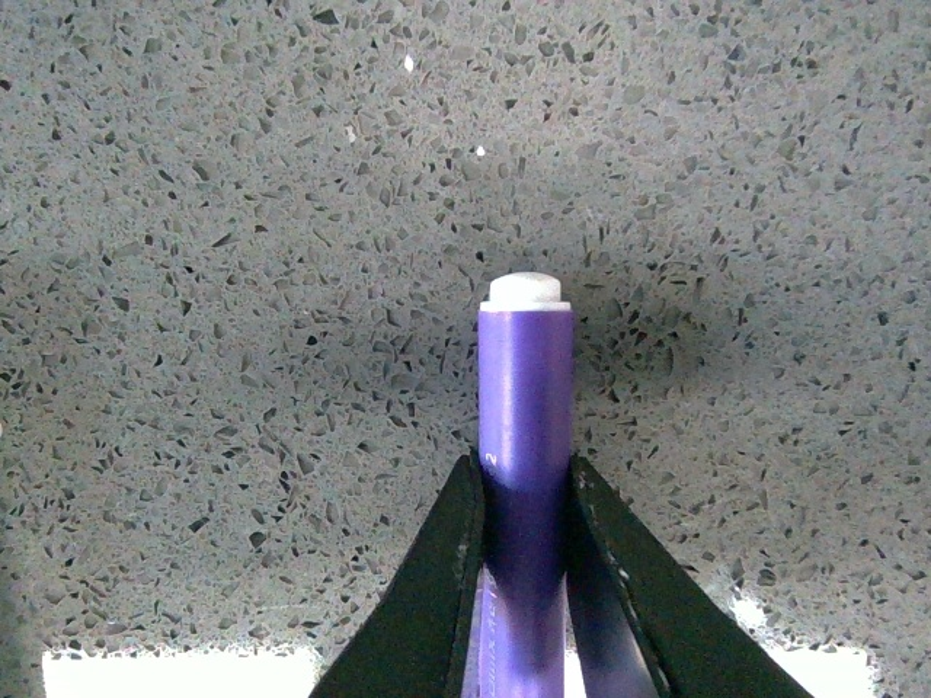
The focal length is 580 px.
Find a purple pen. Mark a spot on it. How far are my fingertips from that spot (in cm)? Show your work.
Where the fingertips would meet: at (516, 479), depth ≈ 10.2 cm
Purple pen: at (525, 319), depth ≈ 8.8 cm
Ahead = object depth − fingertip depth = 8.8 − 10.2 = -1.4 cm
Right of the fingertips ≈ 0.0 cm
Down from the fingertips ≈ -2.7 cm
Total distance = √(ahead² + right² + down²) = √((-1.4)² + 0.0² + (-2.7)²) = 3.0 cm
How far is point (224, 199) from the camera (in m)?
0.101
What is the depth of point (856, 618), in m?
0.109
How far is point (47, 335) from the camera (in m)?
0.103
